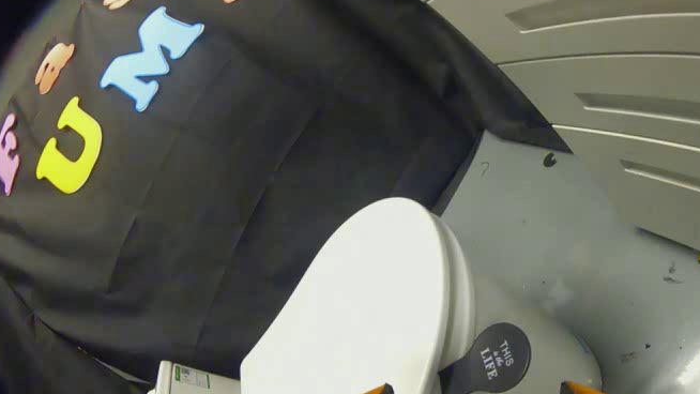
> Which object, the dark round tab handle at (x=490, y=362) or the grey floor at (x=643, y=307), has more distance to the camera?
the grey floor
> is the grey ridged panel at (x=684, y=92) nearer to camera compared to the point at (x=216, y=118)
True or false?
true
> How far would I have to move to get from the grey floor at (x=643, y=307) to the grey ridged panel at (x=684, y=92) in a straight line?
roughly 0.430 m
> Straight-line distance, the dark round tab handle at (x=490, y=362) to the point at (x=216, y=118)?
roughly 1.045 m
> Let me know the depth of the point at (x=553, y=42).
roughly 0.223 m
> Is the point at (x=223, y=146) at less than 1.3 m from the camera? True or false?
true
